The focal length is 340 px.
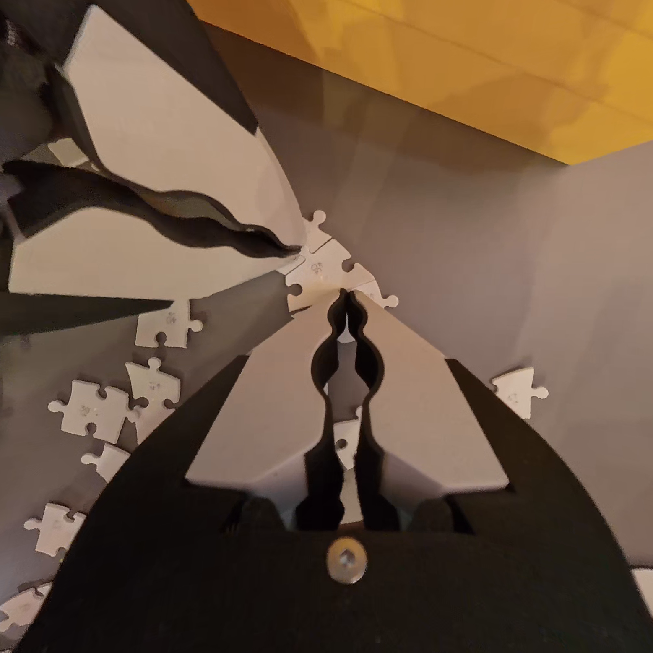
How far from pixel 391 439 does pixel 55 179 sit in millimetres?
100

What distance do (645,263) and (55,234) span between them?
21.5cm

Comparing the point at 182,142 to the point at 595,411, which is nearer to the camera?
the point at 182,142

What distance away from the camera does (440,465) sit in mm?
66

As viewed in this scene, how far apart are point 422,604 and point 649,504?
0.649ft

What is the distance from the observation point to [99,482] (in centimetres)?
17.8

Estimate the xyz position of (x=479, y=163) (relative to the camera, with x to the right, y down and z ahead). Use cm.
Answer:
(6.7, -7.1, 14.3)

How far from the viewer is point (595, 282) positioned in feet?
0.48

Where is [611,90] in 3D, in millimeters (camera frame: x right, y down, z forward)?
(75, -62, 84)

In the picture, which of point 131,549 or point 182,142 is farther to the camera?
point 182,142

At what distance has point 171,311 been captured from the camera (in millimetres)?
160

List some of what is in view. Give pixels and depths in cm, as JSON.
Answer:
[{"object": "worktop", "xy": [596, 274], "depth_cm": 14.6}]

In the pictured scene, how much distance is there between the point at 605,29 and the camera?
0.221ft

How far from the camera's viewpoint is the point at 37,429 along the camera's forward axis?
175 millimetres

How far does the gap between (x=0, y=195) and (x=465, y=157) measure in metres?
0.15

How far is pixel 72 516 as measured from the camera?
182 mm

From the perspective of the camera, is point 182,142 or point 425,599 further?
point 182,142

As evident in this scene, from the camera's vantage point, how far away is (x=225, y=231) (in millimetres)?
119
